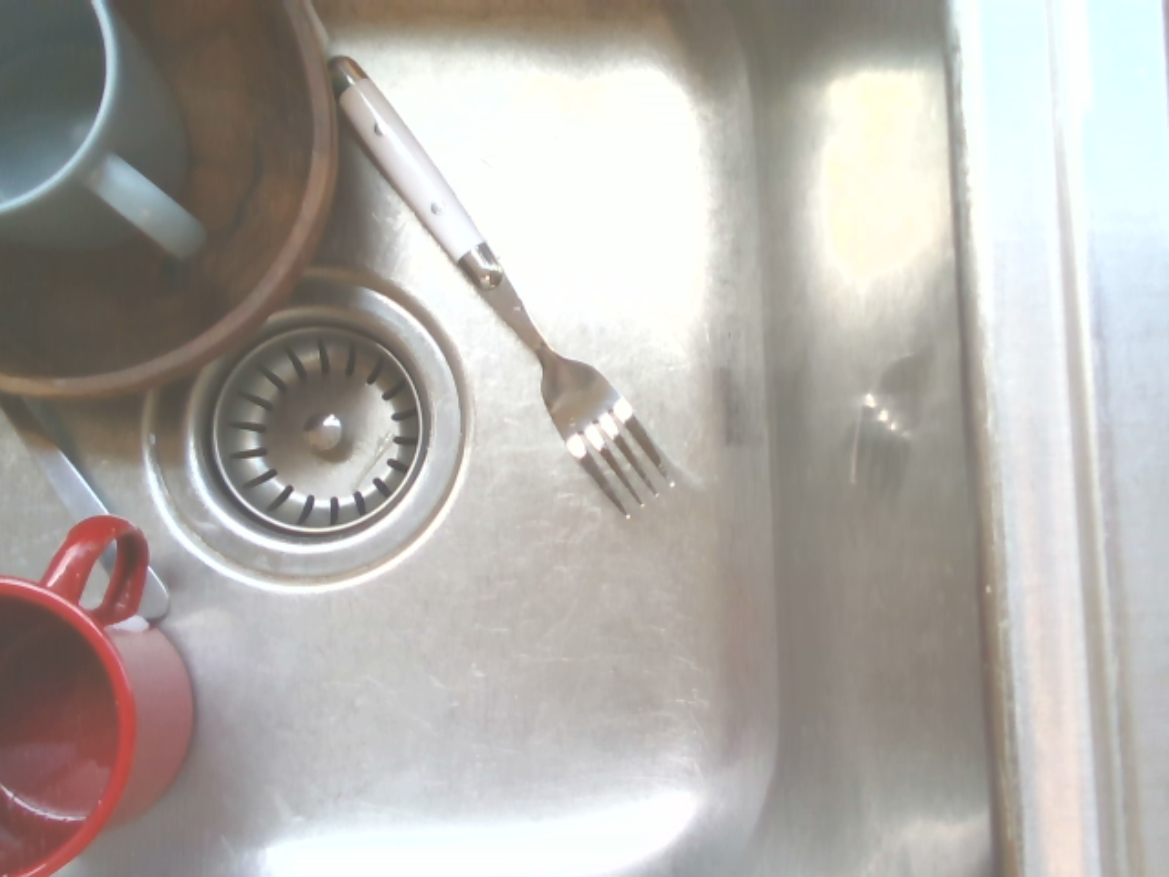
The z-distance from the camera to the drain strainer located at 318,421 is 42.8 cm.
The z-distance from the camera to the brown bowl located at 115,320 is 39.9 cm.
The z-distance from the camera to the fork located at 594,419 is 41.4 cm.
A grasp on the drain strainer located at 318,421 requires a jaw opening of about 7.8 cm.
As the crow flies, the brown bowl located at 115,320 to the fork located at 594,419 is 17.5 cm.
